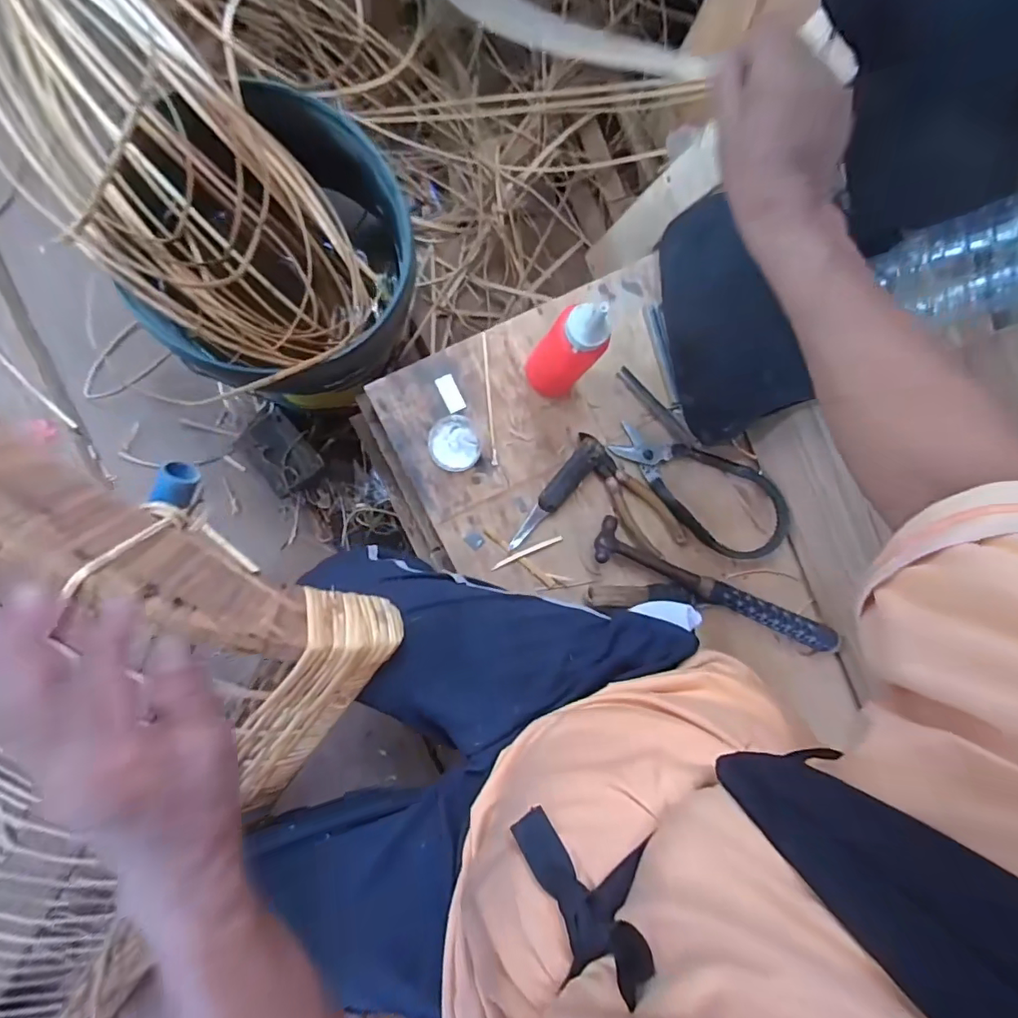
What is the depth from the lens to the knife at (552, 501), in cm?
55.3
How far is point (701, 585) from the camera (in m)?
0.556
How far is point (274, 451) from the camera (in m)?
0.759
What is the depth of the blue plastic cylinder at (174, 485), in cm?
36.2
